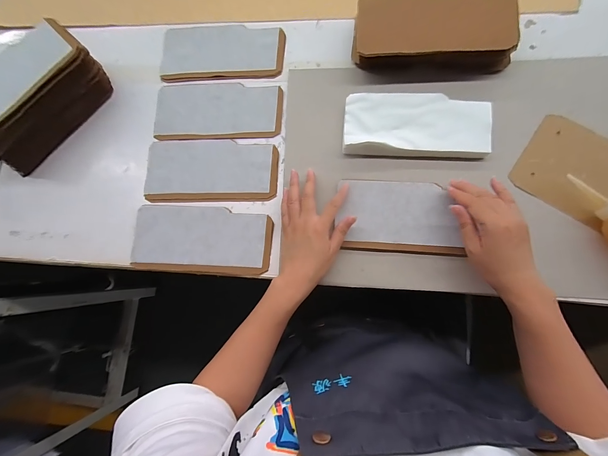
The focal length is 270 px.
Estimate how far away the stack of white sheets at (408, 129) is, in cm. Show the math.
Edge pixels: (343, 123), (491, 127)
Actual size ~ 22.9 cm
Size in the image = sqrt((491 - 343)**2 + (127 - 123)**2) = 148 px
Distance = focal length * actual size / size in the image = 270 * 22.9 / 148 = 41.8 cm
